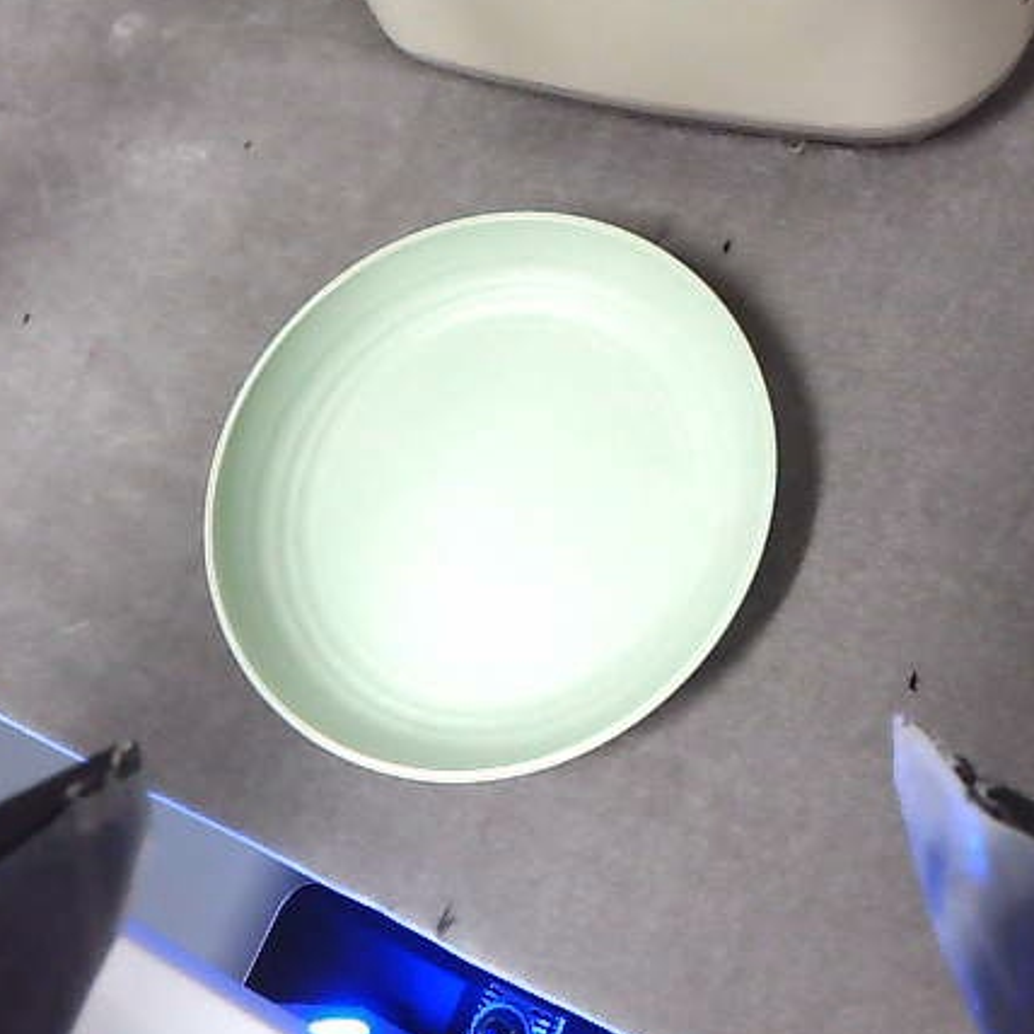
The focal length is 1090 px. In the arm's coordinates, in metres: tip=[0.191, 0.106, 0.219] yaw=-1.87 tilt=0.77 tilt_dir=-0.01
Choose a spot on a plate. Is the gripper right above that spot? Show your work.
Plate: pixel (496, 469)
Going straight down, the gripper lands at: (715, 893)
Gap right in the picture ≈ -0.067 m
Gap up in the picture ≈ 0.142 m
Picture right, in the arm's axes = (cos(yaw), sin(yaw)) = (cos(-1.87), sin(-1.87)) = (-0.295, -0.956)
Picture up, in the arm's axes = (-sin(yaw), cos(yaw)) = (0.956, -0.295)
Move = gap right × picture right + gap up × picture up = -0.067 × (-0.295, -0.956) + 0.142 × (0.956, -0.295) = (0.156, 0.022) m
New position = tip + move = (0.191, 0.106) + (0.156, 0.022) = (0.347, 0.128) m
Length of the move = √(0.156² + 0.022²) = 0.158 m
Lined up (within 0.02 m)? 0.158 ≥ 0.02, so no
